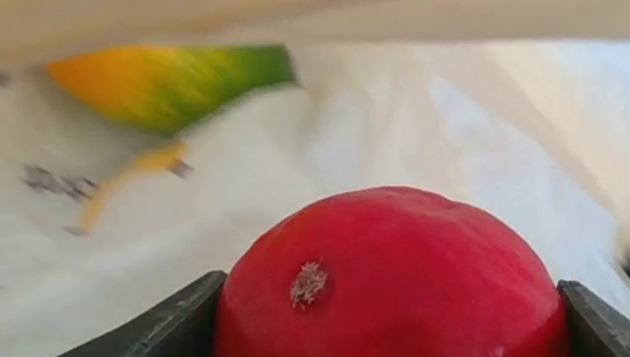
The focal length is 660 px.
Need to know how much deeper the spot at (61, 212) is than the spot at (363, 325). (in m) Roughly is fine. Tell me briefly. 0.14 meters.
How far from the camera would you say the spot at (351, 267) is? (in m) Roughly is fine. Answer in a sentence. That's 0.11 meters.
In this picture, how far from the camera is the spot at (368, 299)? (in m) Roughly is fine. Tell me briefly. 0.11 meters or so.
Would you say the spot at (446, 342) sits under 0.21 meters away from the camera? Answer yes or no. yes
From this vantage point, how far off is the spot at (543, 311)? (in m) Roughly is fine. Tell me briefly. Looks like 0.11 meters.
Report the depth value at the spot at (556, 325). (in m) Roughly is fine. Tell me briefly. About 0.11 meters.
The spot at (556, 325) to the spot at (61, 212), how far? (in m) Roughly is fine. Tell me briefly. Roughly 0.18 meters in a straight line.
